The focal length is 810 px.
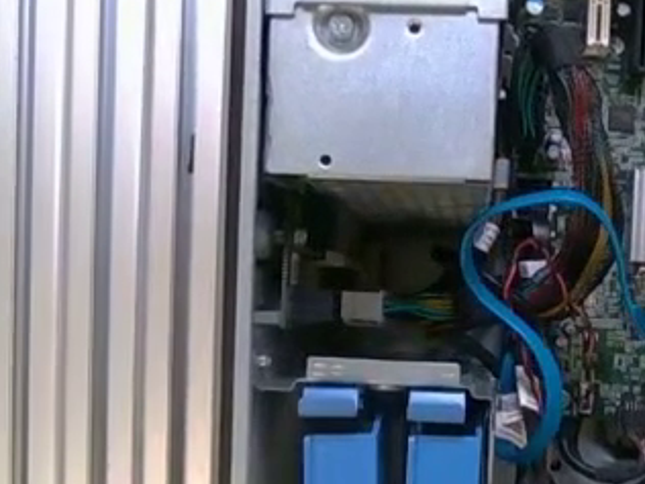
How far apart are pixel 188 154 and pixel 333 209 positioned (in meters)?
0.157

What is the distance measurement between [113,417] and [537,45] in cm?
25.7

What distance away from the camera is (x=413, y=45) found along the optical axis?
0.733 feet

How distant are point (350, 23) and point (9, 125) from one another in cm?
24.8

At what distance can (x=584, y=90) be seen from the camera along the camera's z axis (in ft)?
0.947

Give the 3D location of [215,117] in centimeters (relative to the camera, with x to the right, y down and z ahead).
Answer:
(-4.9, -5.8, 40.7)

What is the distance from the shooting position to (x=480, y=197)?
0.812 feet

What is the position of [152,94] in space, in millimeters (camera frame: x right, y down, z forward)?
(-80, -69, 415)

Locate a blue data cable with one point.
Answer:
(548,376)

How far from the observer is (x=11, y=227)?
0.414 meters

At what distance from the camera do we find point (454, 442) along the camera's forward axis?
22.3 cm

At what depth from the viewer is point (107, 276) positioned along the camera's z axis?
406 mm

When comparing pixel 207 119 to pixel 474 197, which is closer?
pixel 474 197

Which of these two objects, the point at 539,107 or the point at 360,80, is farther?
the point at 539,107

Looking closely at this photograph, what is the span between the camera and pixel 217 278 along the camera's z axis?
399mm

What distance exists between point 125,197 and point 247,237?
20.1cm

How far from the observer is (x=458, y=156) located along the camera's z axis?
0.220m
